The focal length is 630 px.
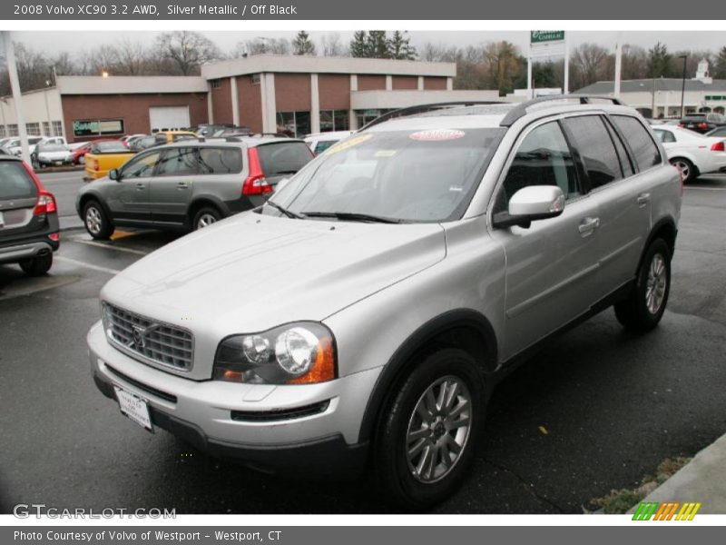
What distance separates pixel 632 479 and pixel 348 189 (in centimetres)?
227

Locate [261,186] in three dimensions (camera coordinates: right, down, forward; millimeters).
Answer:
(-1423, -1206, 8859)

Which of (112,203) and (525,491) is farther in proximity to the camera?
(112,203)

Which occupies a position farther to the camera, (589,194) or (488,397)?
(589,194)

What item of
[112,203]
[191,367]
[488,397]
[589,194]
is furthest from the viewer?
[112,203]

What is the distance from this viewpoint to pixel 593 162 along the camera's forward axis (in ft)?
14.3

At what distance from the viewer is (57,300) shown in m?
6.98

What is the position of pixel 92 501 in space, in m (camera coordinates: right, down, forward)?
(-1.35, 1.14, 3.13)

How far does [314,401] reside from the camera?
2.49 metres

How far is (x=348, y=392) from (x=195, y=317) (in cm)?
73

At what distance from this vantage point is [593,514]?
9.45 feet

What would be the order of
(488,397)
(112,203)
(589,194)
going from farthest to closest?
(112,203), (589,194), (488,397)

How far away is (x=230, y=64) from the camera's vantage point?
4966cm

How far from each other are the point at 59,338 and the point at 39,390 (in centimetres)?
124

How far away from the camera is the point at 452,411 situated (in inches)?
121

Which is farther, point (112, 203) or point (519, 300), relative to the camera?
point (112, 203)

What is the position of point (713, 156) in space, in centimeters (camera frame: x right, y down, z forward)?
(920, -304, 1653)

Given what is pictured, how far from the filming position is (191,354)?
2705 mm

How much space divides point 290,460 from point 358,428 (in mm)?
300

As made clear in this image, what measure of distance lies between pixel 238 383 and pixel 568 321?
7.73 ft

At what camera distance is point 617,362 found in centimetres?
474

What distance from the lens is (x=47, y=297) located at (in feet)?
23.4

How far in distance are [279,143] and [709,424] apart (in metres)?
7.24
